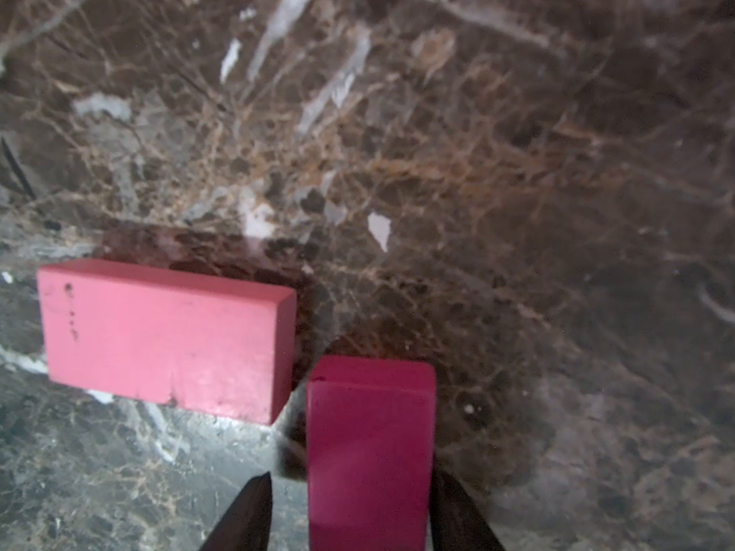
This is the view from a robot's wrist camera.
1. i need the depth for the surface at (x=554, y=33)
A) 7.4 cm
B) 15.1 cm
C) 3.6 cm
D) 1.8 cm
A
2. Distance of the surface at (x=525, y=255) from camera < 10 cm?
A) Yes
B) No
A
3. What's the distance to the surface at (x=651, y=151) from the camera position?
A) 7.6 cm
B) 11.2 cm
A
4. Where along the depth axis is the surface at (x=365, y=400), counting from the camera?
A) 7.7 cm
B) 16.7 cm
A
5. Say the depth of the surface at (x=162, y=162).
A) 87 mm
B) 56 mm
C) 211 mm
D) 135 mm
A
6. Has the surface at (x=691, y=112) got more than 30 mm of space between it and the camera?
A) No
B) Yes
B
